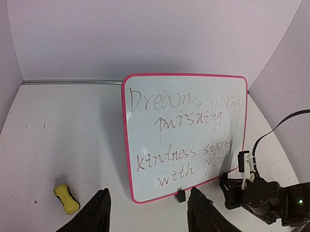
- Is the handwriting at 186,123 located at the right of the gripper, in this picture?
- Yep
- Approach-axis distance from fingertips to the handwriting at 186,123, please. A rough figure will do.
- Around 0.25 meters
